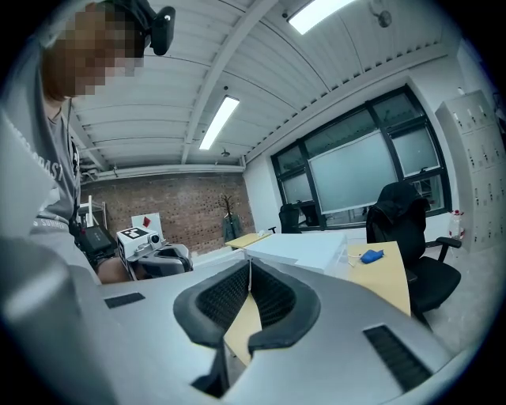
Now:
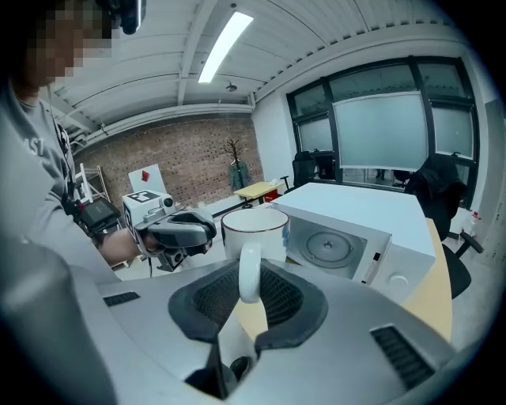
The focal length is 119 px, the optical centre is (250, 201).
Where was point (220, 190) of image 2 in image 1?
[213, 241]
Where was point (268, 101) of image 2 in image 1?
[256, 163]
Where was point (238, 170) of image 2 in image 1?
[230, 222]
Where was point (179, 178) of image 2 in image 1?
[176, 227]
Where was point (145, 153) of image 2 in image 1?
[147, 201]
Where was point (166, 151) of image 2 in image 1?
[167, 202]
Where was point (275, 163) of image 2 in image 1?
[264, 215]
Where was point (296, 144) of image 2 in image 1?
[282, 197]
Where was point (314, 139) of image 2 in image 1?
[296, 192]
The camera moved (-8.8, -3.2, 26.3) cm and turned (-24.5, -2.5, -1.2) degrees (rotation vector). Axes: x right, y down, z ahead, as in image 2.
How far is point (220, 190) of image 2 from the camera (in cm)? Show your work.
Match in image 1: (213, 241)
Lens distortion: small
With the camera's turn undone = (213, 241) rotated by (24.5, 2.5, 1.2) degrees = (220, 188)
Shift in y = 188 - 190 = -2 px, too small to triangulate
Depth by eye ≈ 307.8 cm
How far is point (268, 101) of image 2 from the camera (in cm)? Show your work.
Match in image 1: (256, 163)
Lens distortion: too large to triangulate
Depth by eye ≈ 246.9 cm
